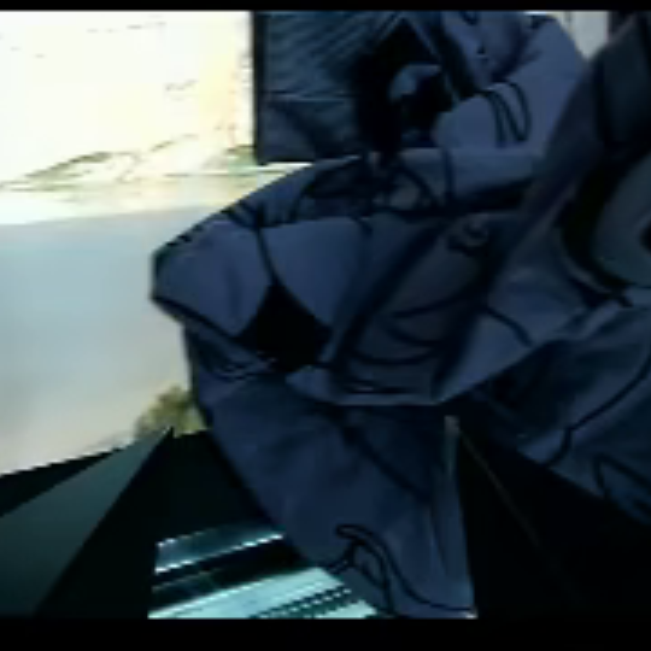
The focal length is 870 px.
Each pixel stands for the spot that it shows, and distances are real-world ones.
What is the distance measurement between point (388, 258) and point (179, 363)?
0.09 metres

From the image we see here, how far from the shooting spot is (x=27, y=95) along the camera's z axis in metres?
0.33

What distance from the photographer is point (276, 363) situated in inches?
12.70

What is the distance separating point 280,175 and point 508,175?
0.09 m

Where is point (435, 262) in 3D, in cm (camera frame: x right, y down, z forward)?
(3.8, -2.2, 29.8)

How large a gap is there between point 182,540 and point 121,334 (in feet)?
0.28

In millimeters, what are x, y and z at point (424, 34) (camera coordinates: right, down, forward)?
(44, -129, 386)

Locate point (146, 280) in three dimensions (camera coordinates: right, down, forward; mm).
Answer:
(-72, -18, 345)

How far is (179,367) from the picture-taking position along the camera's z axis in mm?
348

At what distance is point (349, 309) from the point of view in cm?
32.4

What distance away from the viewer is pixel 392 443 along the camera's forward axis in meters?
0.33

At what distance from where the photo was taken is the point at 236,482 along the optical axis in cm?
35.9

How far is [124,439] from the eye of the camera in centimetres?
33.9

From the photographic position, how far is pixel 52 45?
33.2 cm

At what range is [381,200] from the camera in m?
0.35

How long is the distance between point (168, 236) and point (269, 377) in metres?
0.07

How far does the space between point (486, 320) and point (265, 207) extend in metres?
0.11

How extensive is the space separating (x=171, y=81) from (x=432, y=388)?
164mm
